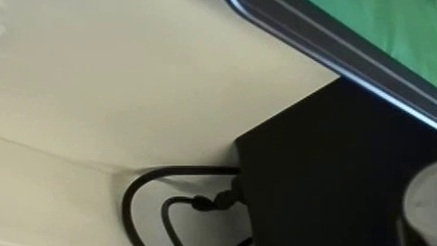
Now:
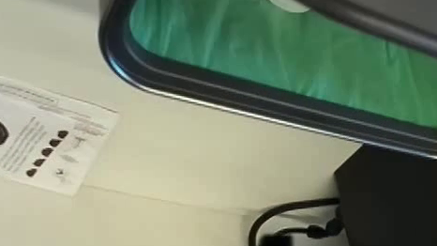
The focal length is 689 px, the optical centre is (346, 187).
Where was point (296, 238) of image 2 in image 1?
[176, 208]
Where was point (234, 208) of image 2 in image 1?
[103, 165]
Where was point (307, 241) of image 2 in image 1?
[188, 213]
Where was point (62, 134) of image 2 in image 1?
out of view
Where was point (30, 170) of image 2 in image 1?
out of view
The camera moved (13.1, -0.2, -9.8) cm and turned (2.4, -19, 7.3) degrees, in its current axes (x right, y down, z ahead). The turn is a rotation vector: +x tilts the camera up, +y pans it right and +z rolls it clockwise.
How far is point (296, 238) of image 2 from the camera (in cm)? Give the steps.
In image 1: (176, 208)
Lens distortion: small
Corrected for the turn = (176, 208) rotated by (-2.4, 19, -7.3) degrees = (413, 243)
Parallax in x = 413 - 296 = 117 px
Pixels from centre = 413 - 346 = 67 px
Depth = (focal length * move right - pixels from centre * move ahead) / parallax = (689 * 13.1 - 67 * (-9.8)) / 117 = (9025.9 - (-656.6)) / 117 = 9682.5 / 117 = 82.8 cm
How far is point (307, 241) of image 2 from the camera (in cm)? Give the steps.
In image 1: (188, 213)
Lens distortion: small
Corrected for the turn = (188, 213) rotated by (-2.4, 19, -7.3) degrees = (425, 246)
Parallax in x = 425 - 307 = 118 px
Pixels from centre = 425 - 346 = 79 px
Depth = (focal length * move right - pixels from centre * move ahead) / parallax = (689 * 13.1 - 79 * (-9.8)) / 118 = (9025.9 - (-774.2)) / 118 = 9800.1 / 118 = 83.1 cm
